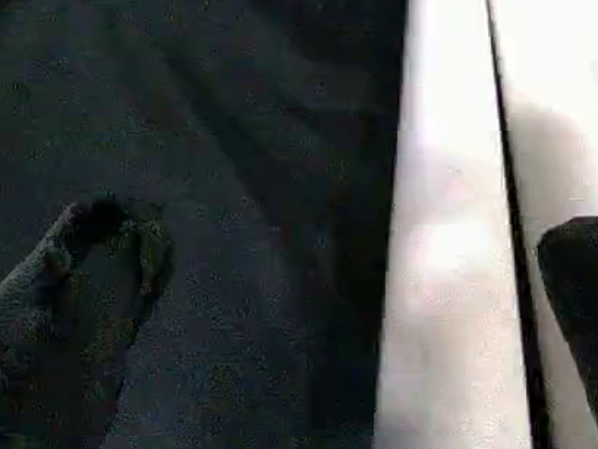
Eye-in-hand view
the spot at pixel (x=107, y=185) distance to camera (cm)	18.7
the spot at pixel (x=359, y=272) / the spot at pixel (x=176, y=225) distance (cm)	5.9
the spot at pixel (x=356, y=351)–the spot at pixel (x=91, y=191) distance (cm)	9.7
range to the spot at pixel (x=74, y=182) (cm)	18.7
the spot at pixel (x=356, y=351) observed depth (cm)	16.7
depth of the spot at pixel (x=91, y=191) (cm)	18.6
the spot at pixel (x=359, y=272) distance from viewpoint (cm)	17.9
depth at the spot at pixel (x=176, y=225) (cm)	18.3
